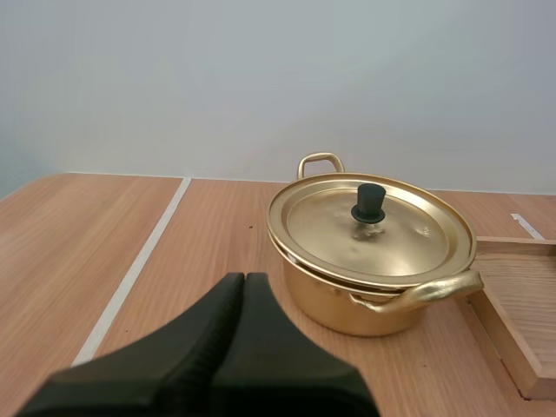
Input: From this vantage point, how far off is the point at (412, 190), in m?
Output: Approx. 0.330 m
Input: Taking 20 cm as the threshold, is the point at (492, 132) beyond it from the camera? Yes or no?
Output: Yes
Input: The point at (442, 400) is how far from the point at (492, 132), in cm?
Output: Approx. 36.1 cm
